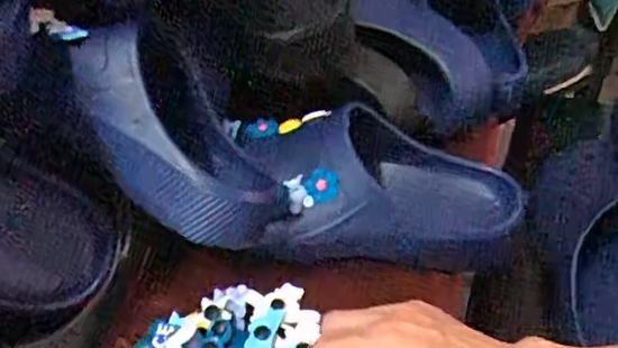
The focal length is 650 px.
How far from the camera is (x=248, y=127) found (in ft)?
1.73

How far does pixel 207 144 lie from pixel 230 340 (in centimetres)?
14.4

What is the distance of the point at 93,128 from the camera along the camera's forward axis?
1.406 feet

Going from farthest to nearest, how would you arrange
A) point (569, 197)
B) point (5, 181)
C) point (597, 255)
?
point (569, 197) > point (597, 255) > point (5, 181)

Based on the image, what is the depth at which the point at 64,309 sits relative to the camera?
17.24 inches

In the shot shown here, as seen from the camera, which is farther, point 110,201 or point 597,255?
point 597,255

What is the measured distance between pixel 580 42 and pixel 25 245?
1039mm

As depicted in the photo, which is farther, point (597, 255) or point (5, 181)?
point (597, 255)

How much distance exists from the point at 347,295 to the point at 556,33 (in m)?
0.76

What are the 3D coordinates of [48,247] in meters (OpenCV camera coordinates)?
(-0.175, 0.050, 0.438)

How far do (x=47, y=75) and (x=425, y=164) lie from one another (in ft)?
0.95

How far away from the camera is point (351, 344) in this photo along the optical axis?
1.200 feet

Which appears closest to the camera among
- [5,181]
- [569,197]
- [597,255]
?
[5,181]

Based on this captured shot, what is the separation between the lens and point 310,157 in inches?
19.04

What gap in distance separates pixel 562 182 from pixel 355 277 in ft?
1.31

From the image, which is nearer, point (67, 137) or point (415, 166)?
point (67, 137)

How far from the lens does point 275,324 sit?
0.45m

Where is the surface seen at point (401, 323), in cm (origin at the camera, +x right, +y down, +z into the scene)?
(5.2, 8.4, 36.6)

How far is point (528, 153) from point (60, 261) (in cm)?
54.3

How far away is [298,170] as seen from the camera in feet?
1.60

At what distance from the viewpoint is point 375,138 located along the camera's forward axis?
1.676 ft

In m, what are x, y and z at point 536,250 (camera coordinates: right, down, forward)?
(0.245, 0.083, 0.701)

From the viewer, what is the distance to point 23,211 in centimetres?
43.3
